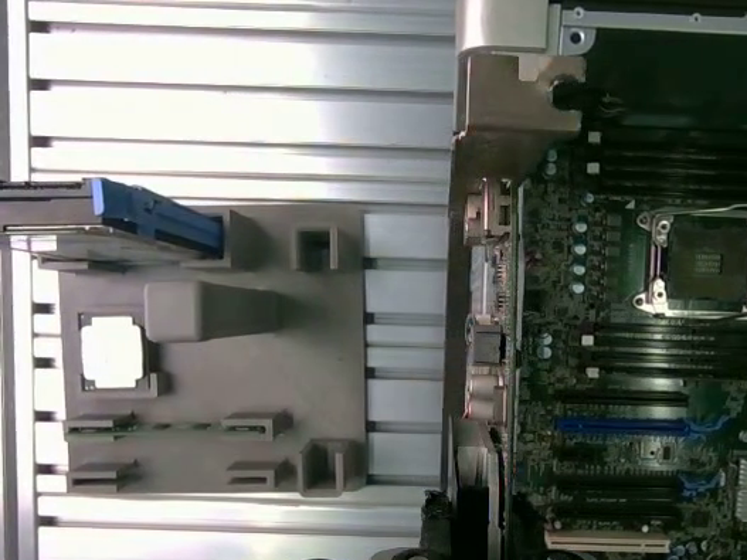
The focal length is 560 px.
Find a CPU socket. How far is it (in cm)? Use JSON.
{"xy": [706, 268], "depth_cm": 38.5}
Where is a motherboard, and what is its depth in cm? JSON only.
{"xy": [706, 298], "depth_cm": 38.7}
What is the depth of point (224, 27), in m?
0.40
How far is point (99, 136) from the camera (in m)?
0.40
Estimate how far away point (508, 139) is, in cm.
11.8
